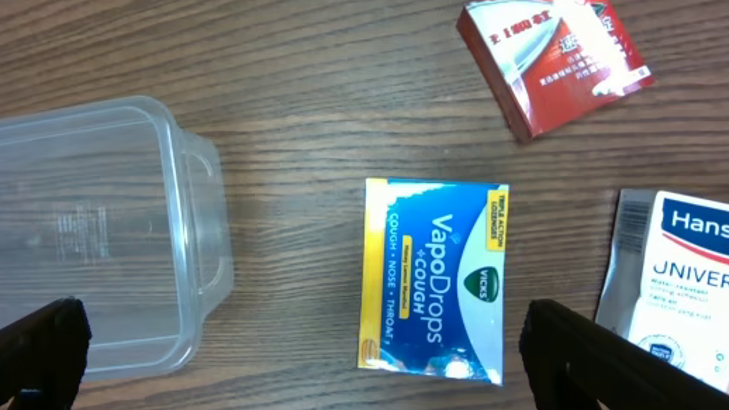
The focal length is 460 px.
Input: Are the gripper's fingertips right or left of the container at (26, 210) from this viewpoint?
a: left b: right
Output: b
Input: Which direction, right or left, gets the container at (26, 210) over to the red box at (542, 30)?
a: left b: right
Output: b
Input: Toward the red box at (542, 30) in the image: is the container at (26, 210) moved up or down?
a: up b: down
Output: a
